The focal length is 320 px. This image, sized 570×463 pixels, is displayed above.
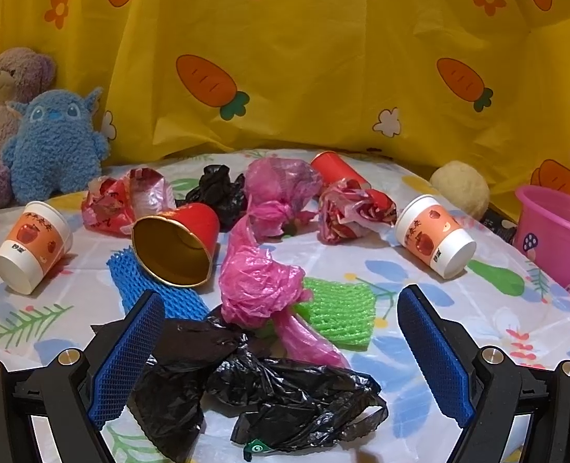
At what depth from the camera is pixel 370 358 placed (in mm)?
229

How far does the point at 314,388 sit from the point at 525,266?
351 mm

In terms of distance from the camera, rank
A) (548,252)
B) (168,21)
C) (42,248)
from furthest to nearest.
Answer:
1. (168,21)
2. (548,252)
3. (42,248)

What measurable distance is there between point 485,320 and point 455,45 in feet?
1.972

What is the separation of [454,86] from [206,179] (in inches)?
23.79

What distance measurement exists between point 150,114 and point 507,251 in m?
0.595

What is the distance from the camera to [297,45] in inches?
19.08

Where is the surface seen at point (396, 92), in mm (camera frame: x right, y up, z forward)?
(216, 264, 538)

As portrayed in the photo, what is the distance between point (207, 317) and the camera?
207 mm

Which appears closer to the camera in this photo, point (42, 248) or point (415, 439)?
point (415, 439)

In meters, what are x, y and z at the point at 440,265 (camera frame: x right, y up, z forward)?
(0.164, -0.038, 0.305)

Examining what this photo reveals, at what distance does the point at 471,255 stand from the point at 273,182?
0.247 m

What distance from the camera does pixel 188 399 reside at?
154 mm

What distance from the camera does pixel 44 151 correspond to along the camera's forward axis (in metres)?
0.383

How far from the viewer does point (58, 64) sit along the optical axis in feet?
1.557

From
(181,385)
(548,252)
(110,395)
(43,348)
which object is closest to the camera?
(110,395)

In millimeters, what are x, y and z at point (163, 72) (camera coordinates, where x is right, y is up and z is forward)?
(-217, 280, 484)

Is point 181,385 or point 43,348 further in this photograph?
point 43,348

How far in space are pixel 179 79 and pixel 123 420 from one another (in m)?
0.555

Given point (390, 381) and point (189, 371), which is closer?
point (189, 371)

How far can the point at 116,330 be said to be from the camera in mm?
83

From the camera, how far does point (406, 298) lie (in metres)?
0.106

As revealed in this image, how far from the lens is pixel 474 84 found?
23.01 inches
